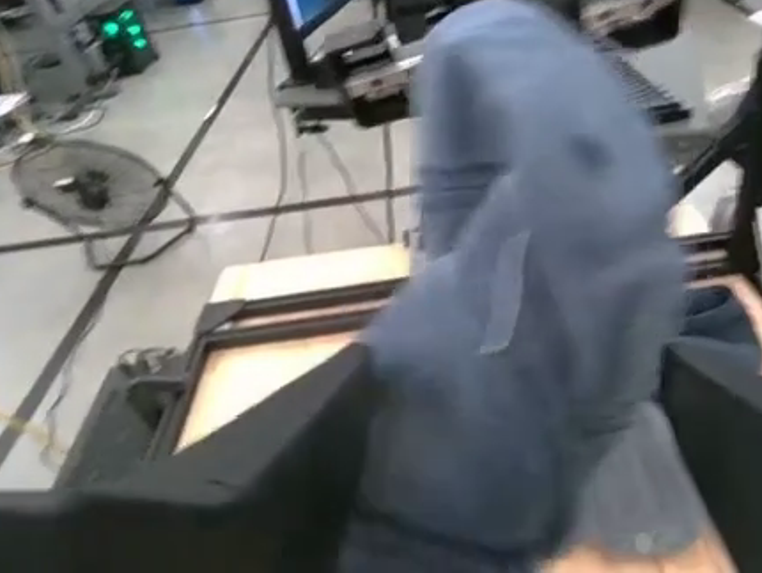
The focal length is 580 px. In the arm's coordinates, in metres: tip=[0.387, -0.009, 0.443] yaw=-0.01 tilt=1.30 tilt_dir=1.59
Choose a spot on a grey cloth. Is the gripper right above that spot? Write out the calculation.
Grey cloth: at (520, 334)
Where the gripper would land: (509, 360)
Gap right in the picture ≈ 0.003 m
Gap up in the picture ≈ -0.002 m
Picture right, in the arm's axes = (cos(yaw), sin(yaw)) = (cos(-0.01), sin(-0.01)) = (1.000, -0.010)
Picture up, in the arm's axes = (-sin(yaw), cos(yaw)) = (0.010, 1.000)
Move = gap right · picture right + gap up · picture up = 0.003 · (1.000, -0.010) + (-0.002) · (0.010, 1.000) = (0.003, -0.002) m
Goal = tip + move = (0.387, -0.009) + (0.003, -0.002) = (0.390, -0.011) m
Distance to move = √(0.003² + (-0.002)²) = 0.004 m
Lined up (within 0.02 m)? 0.004 < 0.02, so yes
